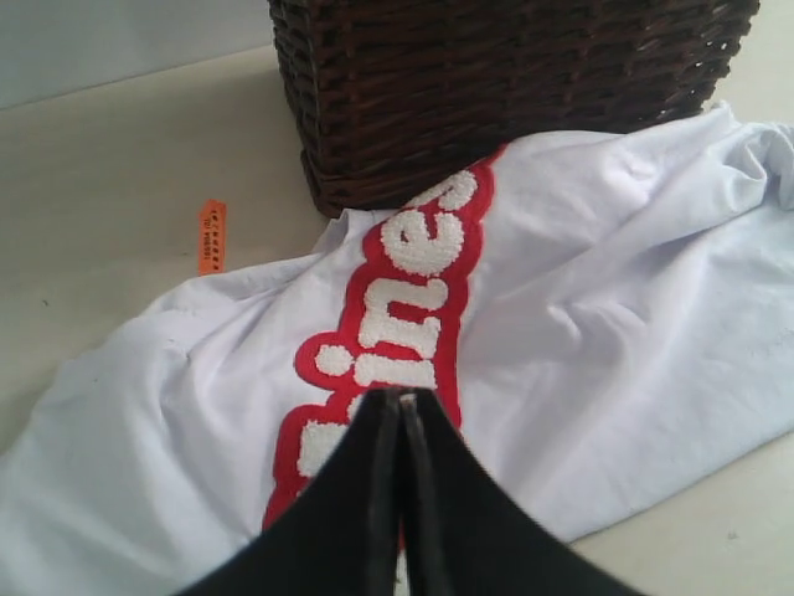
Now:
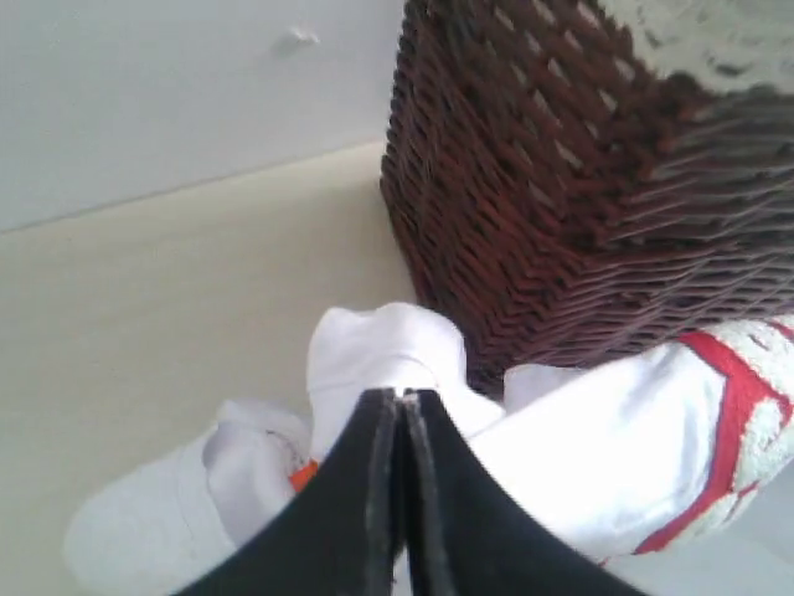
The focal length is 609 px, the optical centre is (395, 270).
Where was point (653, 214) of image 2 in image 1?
out of view
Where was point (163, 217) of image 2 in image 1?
[73, 106]
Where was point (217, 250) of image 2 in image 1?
[120, 126]
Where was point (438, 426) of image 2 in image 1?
on the gripper
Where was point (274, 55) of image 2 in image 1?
out of view
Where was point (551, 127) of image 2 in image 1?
out of view
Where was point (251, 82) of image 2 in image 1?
out of view
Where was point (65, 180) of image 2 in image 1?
out of view
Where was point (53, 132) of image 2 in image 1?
out of view
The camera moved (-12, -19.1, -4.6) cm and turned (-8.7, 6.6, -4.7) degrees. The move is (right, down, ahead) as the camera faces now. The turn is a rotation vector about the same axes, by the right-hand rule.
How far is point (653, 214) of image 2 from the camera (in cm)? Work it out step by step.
Match in image 1: out of view, so can't triangulate
Estimated depth ≈ 24.2 cm
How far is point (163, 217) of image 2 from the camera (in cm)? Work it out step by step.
Match in image 1: (73, 106)
Lens distortion: small
Without the rotation = (73, 106) rotated by (8.7, -6.6, 4.7) degrees = (-26, -48)
Disparity in y = -48 − 217 = -265 px
Pixels from centre = -48 − 270 = -318 px
Depth = (focal length × move down − pixels from centre × move ahead) ÷ disparity = (609 × (-19.1) − (-318) × (-4.6)) ÷ (-265) = (-11631.9 − 1462.8) ÷ (-265) = -13094.7 ÷ (-265) = 49.4 cm
